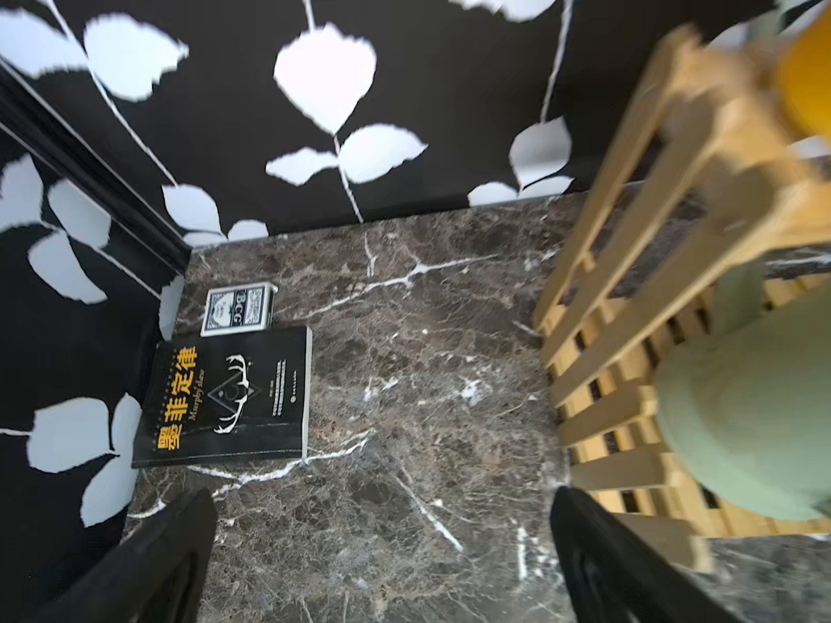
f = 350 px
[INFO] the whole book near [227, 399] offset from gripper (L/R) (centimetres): left: 18.3
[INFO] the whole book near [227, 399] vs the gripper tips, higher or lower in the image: higher
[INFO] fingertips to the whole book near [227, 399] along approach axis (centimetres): 26.5
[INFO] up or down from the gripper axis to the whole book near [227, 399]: down
